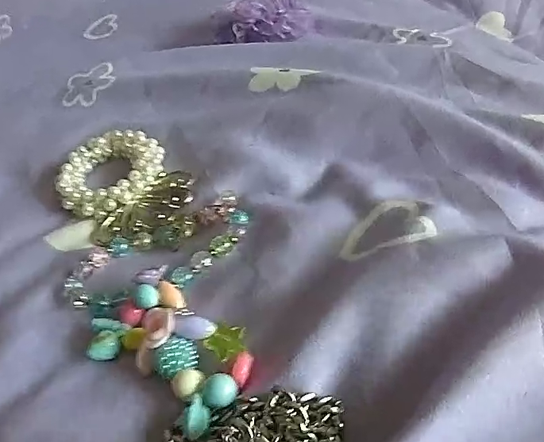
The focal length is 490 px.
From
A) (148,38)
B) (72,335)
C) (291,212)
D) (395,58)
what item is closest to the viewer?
(72,335)

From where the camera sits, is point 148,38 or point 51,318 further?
point 148,38

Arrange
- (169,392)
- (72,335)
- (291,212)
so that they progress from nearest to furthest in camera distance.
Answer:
(169,392)
(72,335)
(291,212)

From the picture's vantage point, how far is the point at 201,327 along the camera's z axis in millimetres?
143

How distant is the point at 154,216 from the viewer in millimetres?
210

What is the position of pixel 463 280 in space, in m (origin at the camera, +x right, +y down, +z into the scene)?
(0.058, 0.016, 0.140)

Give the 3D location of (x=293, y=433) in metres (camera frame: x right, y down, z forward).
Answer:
(0.006, 0.053, 0.114)

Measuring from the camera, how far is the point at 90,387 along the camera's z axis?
142 mm

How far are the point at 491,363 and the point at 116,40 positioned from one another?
0.41 metres

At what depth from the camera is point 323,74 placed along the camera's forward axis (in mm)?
264

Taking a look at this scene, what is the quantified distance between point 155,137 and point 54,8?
33.4 cm

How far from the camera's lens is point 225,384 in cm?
12.8

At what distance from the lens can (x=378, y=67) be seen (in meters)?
0.29

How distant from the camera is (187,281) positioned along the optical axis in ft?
0.57

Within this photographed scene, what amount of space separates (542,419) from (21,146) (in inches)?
12.47

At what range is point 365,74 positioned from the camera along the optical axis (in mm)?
281

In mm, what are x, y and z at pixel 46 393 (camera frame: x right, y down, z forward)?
(-75, 54, 142)

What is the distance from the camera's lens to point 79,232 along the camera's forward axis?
8.44 inches

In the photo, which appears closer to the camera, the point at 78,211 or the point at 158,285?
the point at 158,285

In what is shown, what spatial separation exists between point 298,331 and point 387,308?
0.091 feet

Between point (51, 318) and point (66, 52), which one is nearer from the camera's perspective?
point (51, 318)

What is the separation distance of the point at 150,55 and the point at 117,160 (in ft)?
0.41

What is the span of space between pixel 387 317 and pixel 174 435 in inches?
2.75
